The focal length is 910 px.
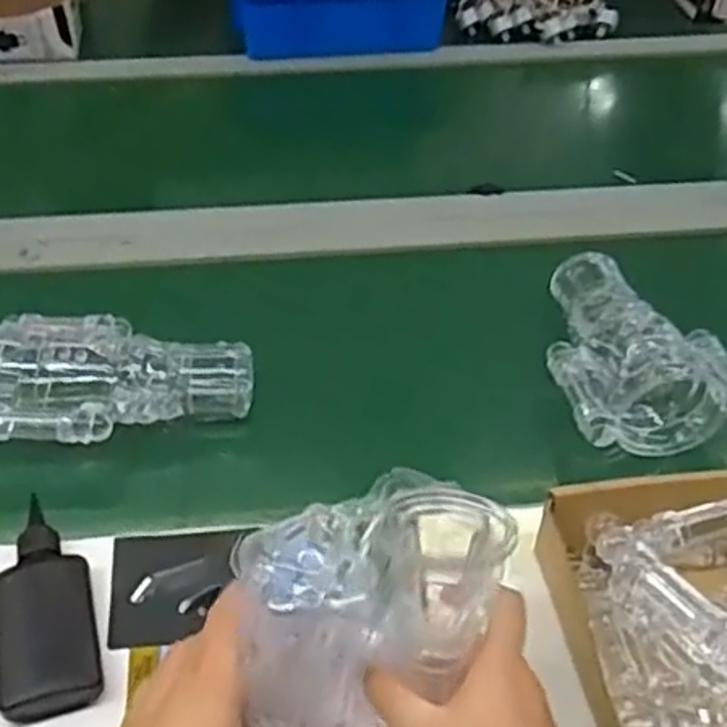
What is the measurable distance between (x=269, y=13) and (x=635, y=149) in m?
0.964

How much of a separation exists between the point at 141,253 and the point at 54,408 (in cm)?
24.8

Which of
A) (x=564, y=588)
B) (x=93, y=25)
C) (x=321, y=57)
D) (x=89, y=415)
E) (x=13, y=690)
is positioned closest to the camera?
(x=13, y=690)

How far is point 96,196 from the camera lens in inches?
51.09

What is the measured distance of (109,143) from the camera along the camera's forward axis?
1234mm

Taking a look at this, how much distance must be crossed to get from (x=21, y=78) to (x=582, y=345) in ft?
2.581

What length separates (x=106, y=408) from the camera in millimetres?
619

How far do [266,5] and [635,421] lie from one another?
2.322ft

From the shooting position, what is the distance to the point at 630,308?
2.272 ft

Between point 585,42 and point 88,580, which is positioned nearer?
point 88,580

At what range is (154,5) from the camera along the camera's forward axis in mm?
1424

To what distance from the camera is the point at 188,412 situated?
644mm

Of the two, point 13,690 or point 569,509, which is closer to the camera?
point 13,690

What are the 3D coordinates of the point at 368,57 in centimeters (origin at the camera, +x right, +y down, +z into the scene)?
(0.6, -38.8, 114.9)

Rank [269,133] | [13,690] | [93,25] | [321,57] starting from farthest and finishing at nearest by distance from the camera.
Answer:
[269,133] > [93,25] > [321,57] > [13,690]

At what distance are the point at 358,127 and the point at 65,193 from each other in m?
0.726

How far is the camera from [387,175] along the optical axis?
1.874m

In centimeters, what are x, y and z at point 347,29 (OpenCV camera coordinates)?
(-2.0, -41.5, 112.4)

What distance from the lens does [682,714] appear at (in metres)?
0.474

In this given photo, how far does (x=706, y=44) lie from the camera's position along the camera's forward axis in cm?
117.3

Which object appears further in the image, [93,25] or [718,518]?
[93,25]

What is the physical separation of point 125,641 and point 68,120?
0.821 metres

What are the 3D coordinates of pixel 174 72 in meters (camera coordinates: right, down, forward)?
(-0.239, -0.368, 1.131)
